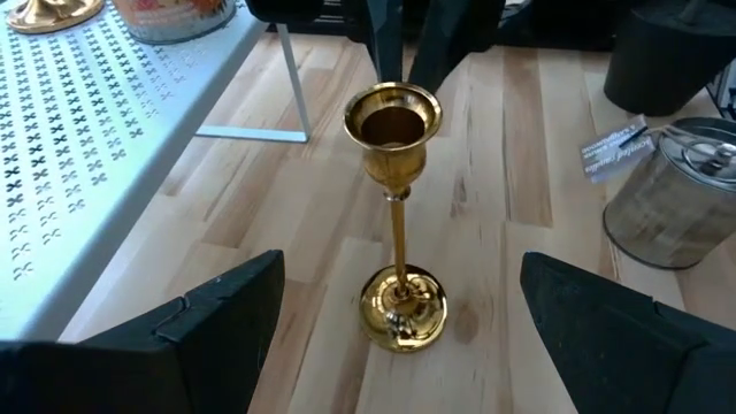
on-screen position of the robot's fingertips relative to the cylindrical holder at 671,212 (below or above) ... below
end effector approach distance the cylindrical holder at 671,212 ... 150 millimetres
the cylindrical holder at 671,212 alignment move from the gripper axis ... 203 millimetres to the right and 35 millimetres down
